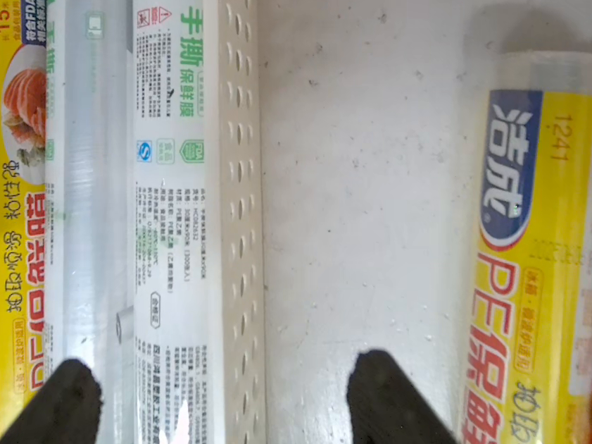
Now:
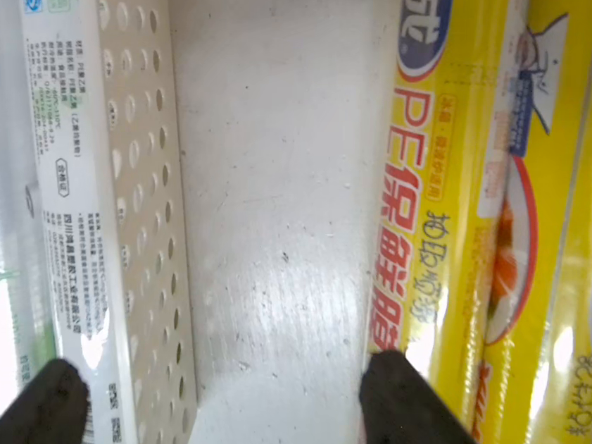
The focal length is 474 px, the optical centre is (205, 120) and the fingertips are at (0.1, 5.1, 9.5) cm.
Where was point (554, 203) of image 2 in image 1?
out of view
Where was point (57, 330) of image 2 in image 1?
out of view
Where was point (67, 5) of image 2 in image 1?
[173, 158]
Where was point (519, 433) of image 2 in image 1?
out of view
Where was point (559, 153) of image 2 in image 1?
out of view
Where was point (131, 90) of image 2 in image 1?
[232, 237]
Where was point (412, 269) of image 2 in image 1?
[502, 441]
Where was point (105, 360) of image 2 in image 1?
out of view
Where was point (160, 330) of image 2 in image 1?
out of view
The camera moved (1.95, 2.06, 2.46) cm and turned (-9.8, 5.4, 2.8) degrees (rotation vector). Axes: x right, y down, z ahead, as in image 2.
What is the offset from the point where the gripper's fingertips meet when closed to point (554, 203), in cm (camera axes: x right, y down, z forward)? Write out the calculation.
Match in image 1: out of view, so can't triangulate
Estimated depth ≈ 15.0 cm
Right of the camera = (x − centre x) × depth / focal length = (554 − 205) × 15.0 / 474 = 11.0 cm
Down from the camera = (y − centre y) × depth / focal length = (203 − 120) × 15.0 / 474 = 2.6 cm
Offset = (right, down, depth) − fingertips = (11.0, 2.6, 15.0) − (0.1, 5.1, 9.5) = (10.9, -2.5, 5.5) cm
If I closed now, would that point be between the fingertips? no
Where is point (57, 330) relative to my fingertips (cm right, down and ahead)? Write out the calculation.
Match in image 1: out of view, so can't triangulate
Estimated depth ≈ 19.0 cm
Right of the camera ≈ -6.0 cm
Down from the camera ≈ 7.9 cm
Offset = (right, down, depth) − fingertips = (-6.0, 7.9, 19.0) − (0.1, 5.1, 9.5) = (-6.1, 2.8, 9.5) cm
If I closed now, would that point be between the fingertips? no
